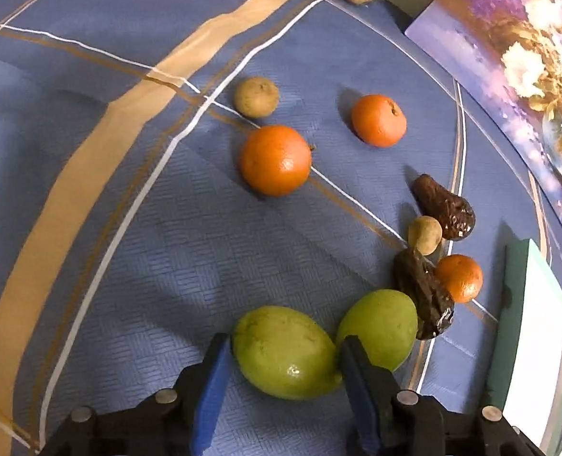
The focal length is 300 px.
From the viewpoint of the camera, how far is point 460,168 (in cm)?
23.9

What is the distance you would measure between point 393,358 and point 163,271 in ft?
0.377

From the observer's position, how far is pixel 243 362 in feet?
0.351

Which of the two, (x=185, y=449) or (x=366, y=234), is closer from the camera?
(x=185, y=449)

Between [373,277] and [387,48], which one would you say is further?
[387,48]

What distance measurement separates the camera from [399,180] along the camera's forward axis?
0.652ft

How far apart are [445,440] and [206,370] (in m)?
0.078

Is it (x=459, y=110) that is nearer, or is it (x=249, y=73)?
(x=249, y=73)

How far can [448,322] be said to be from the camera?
5.66 inches

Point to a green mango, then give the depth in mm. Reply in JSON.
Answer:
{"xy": [286, 352], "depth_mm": 103}

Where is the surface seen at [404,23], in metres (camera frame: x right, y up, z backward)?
(0.172, 0.298, -0.318)

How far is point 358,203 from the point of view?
17.7 cm

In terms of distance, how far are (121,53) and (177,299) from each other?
16.0 cm

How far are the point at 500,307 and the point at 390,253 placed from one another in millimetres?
157

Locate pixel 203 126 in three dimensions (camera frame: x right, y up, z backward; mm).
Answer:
(-42, 57, -153)

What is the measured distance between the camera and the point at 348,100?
20.3 centimetres

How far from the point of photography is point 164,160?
139 mm

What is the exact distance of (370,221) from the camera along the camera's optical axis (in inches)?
6.98
